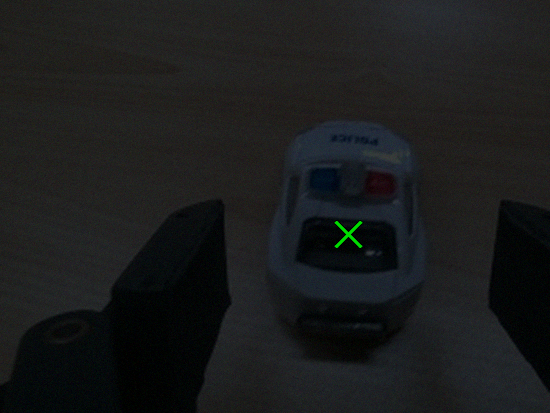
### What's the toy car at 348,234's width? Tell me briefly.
Width-wise, the toy car at 348,234 comes in at 0.039 m.

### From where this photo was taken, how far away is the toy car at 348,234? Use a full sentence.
The distance between the camera and the toy car at 348,234 comes out to 0.117 m.

